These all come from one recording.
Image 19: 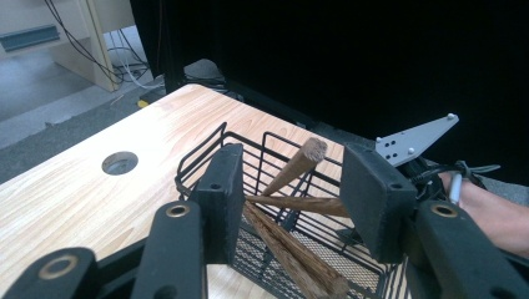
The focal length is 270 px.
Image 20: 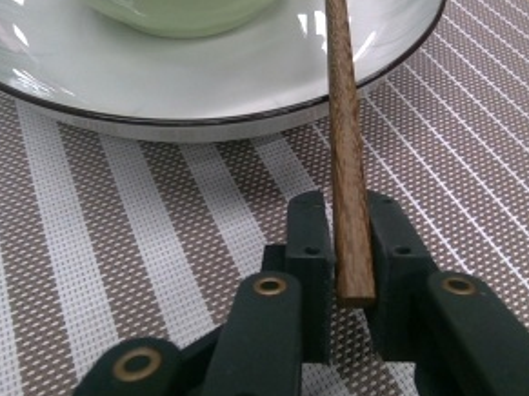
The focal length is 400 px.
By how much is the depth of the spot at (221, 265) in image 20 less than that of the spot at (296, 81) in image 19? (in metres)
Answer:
1.22 m
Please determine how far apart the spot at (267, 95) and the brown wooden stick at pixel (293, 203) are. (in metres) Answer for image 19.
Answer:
1.36 m
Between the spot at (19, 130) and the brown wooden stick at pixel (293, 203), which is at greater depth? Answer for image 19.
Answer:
the spot at (19, 130)
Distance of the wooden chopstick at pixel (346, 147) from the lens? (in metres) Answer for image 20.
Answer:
0.08 m
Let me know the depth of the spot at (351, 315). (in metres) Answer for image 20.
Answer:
0.10 m
